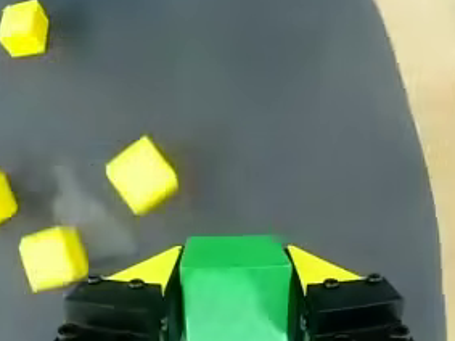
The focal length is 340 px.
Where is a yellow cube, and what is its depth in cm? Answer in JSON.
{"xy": [142, 176], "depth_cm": 18.1}
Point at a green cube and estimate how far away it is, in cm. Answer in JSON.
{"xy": [233, 277], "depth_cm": 9.3}
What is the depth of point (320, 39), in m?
0.253
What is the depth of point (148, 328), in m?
0.068
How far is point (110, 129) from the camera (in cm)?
21.5
